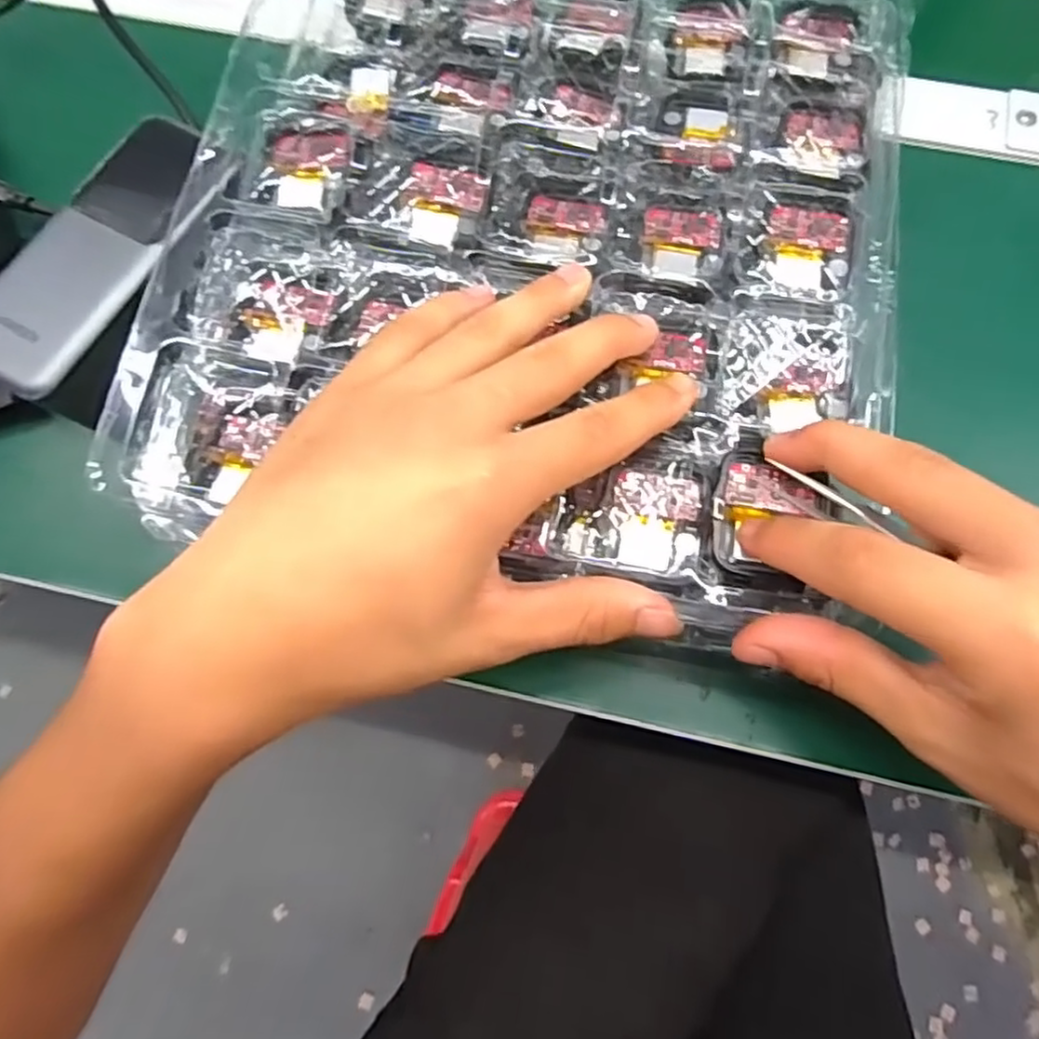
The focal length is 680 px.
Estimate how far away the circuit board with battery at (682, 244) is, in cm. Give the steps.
Opposite edges: (640, 242), (722, 242)
True size ~ 3.2 cm
Apparent size = 722 - 640 = 82 px
Distance from the camera = focal length * true size / apparent size = 680 * 3.2 / 82 = 26.5 cm
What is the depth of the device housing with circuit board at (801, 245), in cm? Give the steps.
Opposite edges: (741, 243), (854, 243)
True size ~ 4.3 cm
Apparent size = 854 - 741 = 113 px
Distance from the camera = focal length * true size / apparent size = 680 * 4.3 / 113 = 25.9 cm
